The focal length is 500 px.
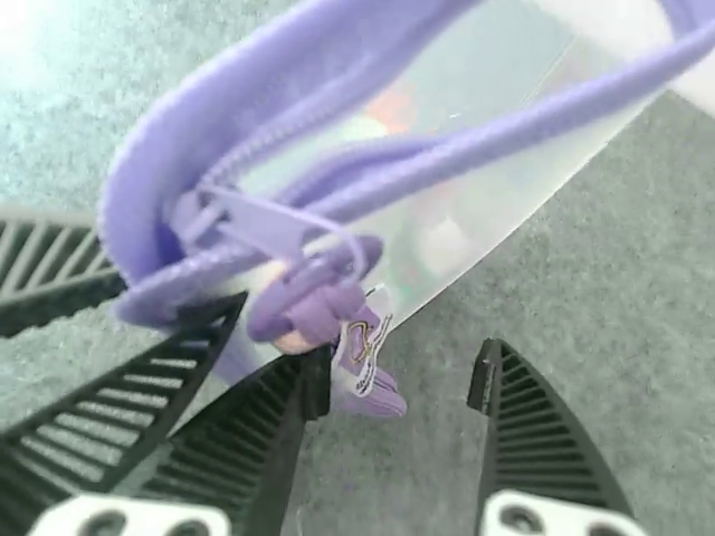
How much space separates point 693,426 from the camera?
27.0cm

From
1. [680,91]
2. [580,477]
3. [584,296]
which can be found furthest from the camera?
[680,91]

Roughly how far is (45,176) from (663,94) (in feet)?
1.35

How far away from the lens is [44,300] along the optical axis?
9.2 cm

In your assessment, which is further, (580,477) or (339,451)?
(339,451)

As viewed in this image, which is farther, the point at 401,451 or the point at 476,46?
the point at 476,46

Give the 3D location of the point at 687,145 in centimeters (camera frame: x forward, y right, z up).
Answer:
(34.3, 21.7, 8.4)

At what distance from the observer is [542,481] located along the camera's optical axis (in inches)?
3.42

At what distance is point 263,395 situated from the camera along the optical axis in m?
0.11

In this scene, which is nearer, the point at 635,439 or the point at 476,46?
the point at 635,439

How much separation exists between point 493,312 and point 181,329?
21.2cm

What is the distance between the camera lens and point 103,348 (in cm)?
26.6

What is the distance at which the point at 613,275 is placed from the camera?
302mm

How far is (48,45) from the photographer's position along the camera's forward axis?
1.126 ft

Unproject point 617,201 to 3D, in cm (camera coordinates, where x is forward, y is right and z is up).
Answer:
(32.2, 15.9, 4.3)

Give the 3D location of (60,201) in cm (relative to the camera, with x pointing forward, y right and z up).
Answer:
(29.8, -18.1, 4.0)

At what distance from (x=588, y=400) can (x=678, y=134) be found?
202 mm

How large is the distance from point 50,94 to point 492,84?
0.964 ft

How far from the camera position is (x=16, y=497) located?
0.236ft

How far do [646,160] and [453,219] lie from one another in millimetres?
142

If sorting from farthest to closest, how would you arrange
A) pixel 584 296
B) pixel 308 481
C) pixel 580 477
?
1. pixel 584 296
2. pixel 308 481
3. pixel 580 477

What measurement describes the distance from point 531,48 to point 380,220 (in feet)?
0.60

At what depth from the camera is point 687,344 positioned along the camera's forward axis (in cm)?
28.8
